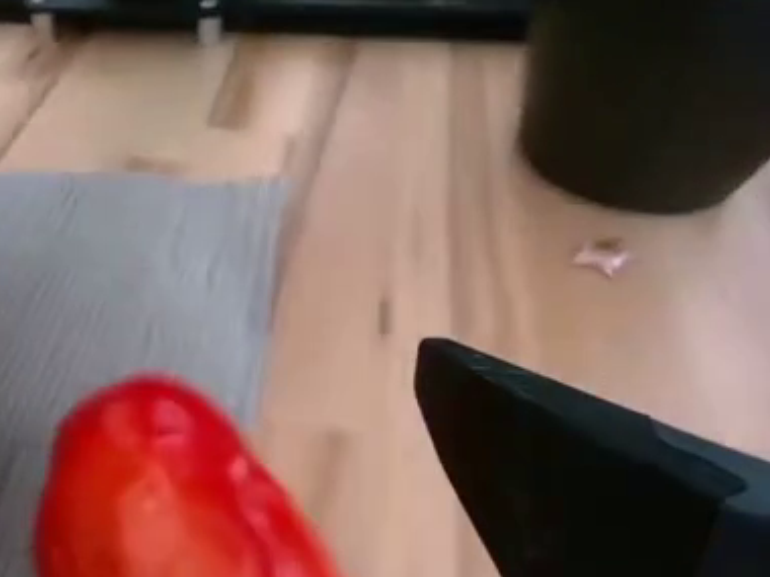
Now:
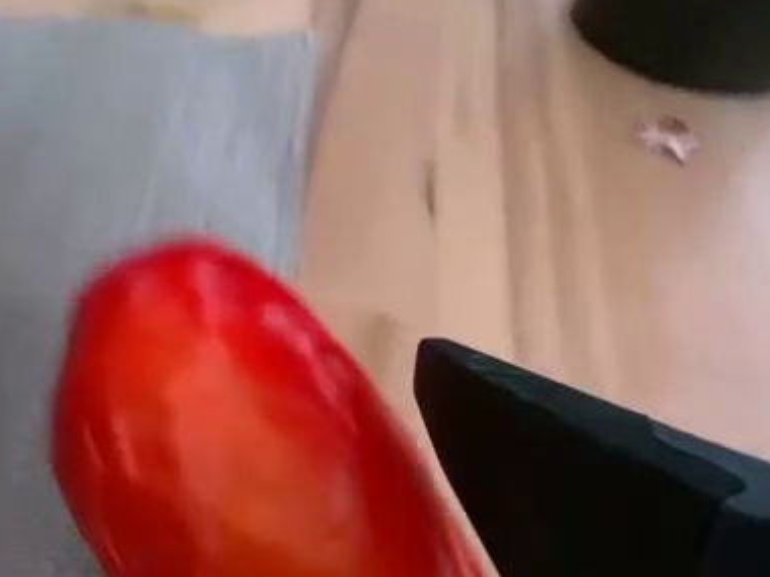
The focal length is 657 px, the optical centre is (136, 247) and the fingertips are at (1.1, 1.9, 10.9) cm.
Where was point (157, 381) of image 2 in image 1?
[112, 498]
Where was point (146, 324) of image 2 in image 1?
[109, 451]
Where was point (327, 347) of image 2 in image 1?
[256, 474]
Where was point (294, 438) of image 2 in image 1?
[218, 551]
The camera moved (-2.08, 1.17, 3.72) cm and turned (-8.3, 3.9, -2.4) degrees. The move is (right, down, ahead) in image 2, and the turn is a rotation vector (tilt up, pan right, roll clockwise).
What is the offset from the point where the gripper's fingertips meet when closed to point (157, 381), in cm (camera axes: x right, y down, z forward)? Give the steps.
Match in image 1: (112, 498)
Lens distortion: small
With the camera's turn undone = (112, 498) rotated by (8.3, -3.9, 2.4) degrees = (61, 393)
Parallax in x = 61 - 157 = -96 px
Pixels from centre = 61 - 136 = -75 px
Depth = (focal length * move right - pixels from centre * move ahead) / parallax = (657 * (-2.08) - (-75) * 3.72) / (-96) = (-1366.56 - (-279)) / (-96) = -1087.56 / (-96) = 11.3 cm
Right of the camera = (x - centre x) * depth / focal length = (157 - 136) * 11.3 / 657 = 0.4 cm
Down from the camera = (y - centre y) * depth / focal length = (381 - 247) * 11.3 / 657 = 2.3 cm
Offset = (right, down, depth) - fingertips = (0.4, 2.3, 11.3) - (1.1, 1.9, 10.9) = (-0.7, 0.4, 0.4) cm
If I closed now, would that point be between the fingertips? yes
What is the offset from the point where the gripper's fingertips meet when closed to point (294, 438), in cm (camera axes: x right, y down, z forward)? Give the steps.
Match in image 1: (218, 551)
Lens distortion: small
With the camera's turn undone = (218, 551) rotated by (8.3, -3.9, 2.4) degrees = (160, 443)
Parallax in x = 160 - 294 = -134 px
Pixels from centre = 160 - 136 = 24 px
Depth = (focal length * move right - pixels from centre * move ahead) / parallax = (657 * (-2.08) - 24 * 3.72) / (-134) = (-1366.56 - 89.28) / (-134) = -1455.84 / (-134) = 10.9 cm
Right of the camera = (x - centre x) * depth / focal length = (294 - 136) * 10.9 / 657 = 2.6 cm
Down from the camera = (y - centre y) * depth / focal length = (438 - 247) * 10.9 / 657 = 3.2 cm
Offset = (right, down, depth) - fingertips = (2.6, 3.2, 10.9) - (1.1, 1.9, 10.9) = (1.5, 1.3, 0.0) cm
If I closed now, would that point be between the fingertips? maybe
